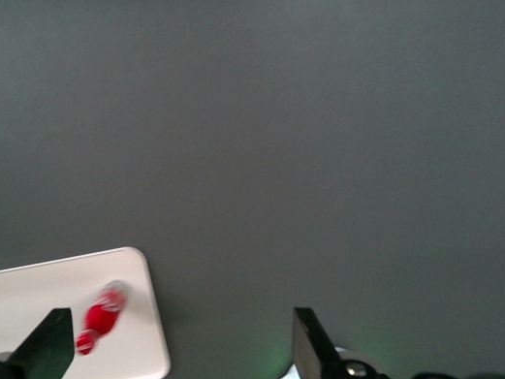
* **viewer distance to the bottle at (x=102, y=316):** 23.8 inches.
* **the bottle at (x=102, y=316) width across:** 1.9 inches.
* **the bottle at (x=102, y=316) long side:** 5.8 inches.
